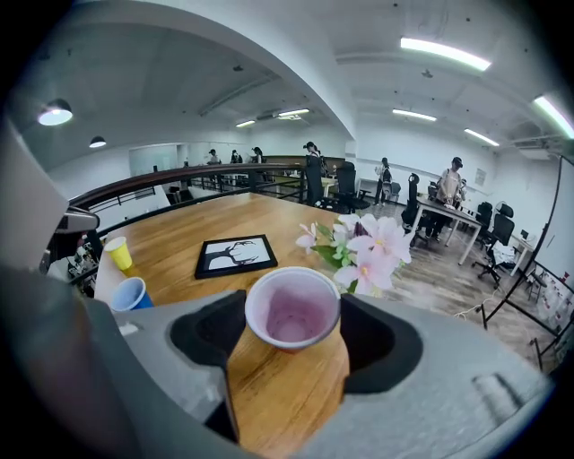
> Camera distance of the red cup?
9 centimeters
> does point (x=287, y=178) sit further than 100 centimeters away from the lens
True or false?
true
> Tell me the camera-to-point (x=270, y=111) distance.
442 centimeters
